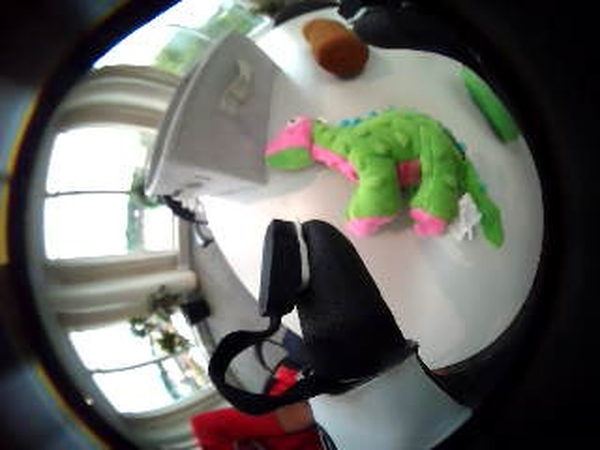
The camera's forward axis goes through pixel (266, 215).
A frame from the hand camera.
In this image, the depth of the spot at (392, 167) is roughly 8.1 cm.
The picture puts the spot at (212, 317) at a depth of 185.8 cm.
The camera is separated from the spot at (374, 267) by 13.4 cm.
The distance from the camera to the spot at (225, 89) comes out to 15.8 cm.
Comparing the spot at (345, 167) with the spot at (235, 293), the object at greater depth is the spot at (235, 293).
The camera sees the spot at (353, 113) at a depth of 14.4 cm.
